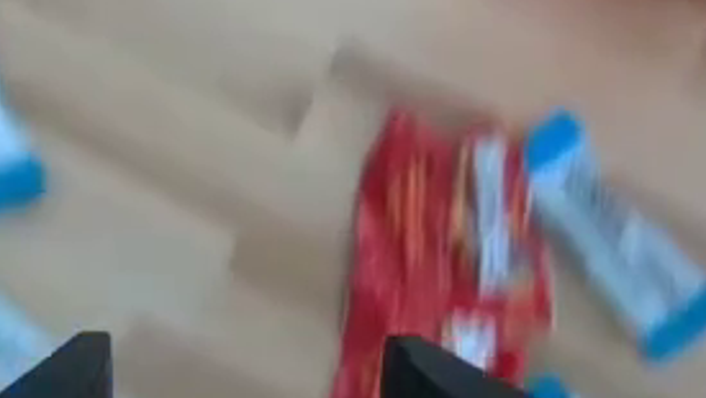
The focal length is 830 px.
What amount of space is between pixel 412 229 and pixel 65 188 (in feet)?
0.412

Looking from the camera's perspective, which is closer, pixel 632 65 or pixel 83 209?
pixel 83 209

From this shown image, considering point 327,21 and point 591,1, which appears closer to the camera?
point 327,21

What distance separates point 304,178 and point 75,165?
85 millimetres

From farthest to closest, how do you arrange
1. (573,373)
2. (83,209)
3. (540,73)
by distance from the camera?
(540,73) > (573,373) > (83,209)

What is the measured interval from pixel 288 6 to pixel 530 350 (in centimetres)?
15.8

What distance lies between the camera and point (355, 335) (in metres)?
0.299

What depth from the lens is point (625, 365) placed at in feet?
1.062

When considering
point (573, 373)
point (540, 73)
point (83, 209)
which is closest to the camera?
point (83, 209)

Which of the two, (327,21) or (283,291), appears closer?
(283,291)

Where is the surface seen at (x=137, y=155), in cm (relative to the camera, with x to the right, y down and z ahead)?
(-8.0, -1.6, 30.3)

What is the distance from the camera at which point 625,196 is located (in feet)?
1.120

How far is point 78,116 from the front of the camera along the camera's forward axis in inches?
11.86

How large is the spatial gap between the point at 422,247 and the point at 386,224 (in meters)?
0.015

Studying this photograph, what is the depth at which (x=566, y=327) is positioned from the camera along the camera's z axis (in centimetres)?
32.2

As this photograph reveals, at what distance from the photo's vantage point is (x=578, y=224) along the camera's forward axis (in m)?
0.319

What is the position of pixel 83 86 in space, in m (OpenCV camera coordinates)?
(-0.101, -0.043, 0.305)

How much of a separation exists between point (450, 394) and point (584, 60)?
0.284 meters

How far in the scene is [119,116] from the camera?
0.305 metres

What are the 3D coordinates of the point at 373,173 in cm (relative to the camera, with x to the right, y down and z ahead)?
(0.6, -0.9, 31.4)

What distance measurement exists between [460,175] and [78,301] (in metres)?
0.143

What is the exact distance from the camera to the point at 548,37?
1.155ft

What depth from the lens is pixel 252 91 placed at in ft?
1.047
